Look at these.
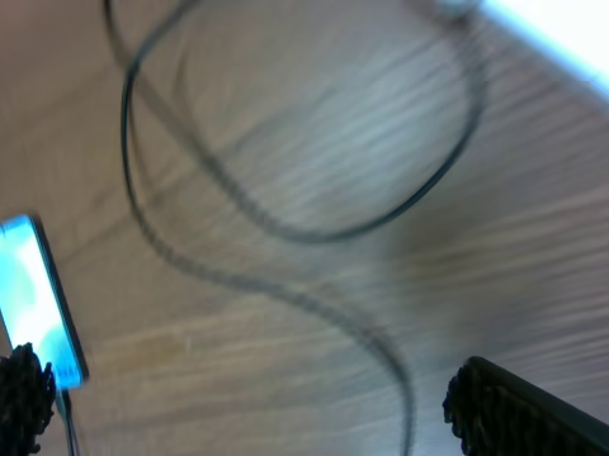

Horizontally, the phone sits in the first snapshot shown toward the left.
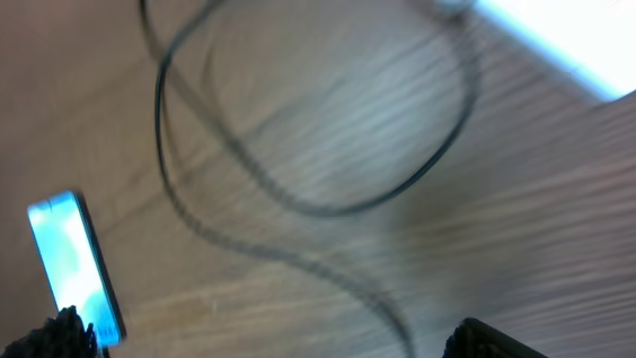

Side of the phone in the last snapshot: left.
